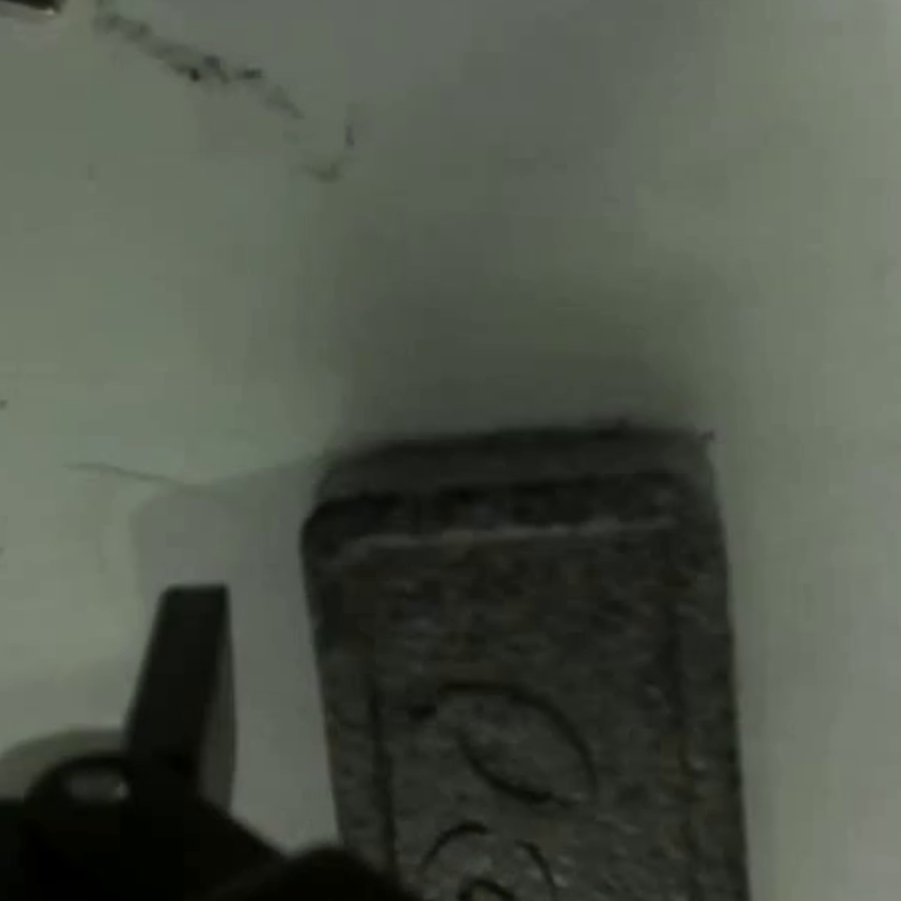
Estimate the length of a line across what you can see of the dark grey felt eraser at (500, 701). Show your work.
Actual size ≈ 4.9 cm
Edge pixels: (326, 719), (731, 679)
Apparent size = √((731 − 326)² + (719 − 679)²) = 407 px
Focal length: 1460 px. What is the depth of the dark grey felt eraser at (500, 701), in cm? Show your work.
Distance from the camera = focal length × actual size / apparent size = 1460 × 4.9 / 407 = 17.6 cm
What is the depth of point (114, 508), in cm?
20.9
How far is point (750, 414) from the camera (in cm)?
19.1
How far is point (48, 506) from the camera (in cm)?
21.1
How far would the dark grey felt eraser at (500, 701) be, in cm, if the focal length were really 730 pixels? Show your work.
Distance from the camera = focal length × actual size / apparent size = 730 × 4.9 / 407 = 8.8 cm
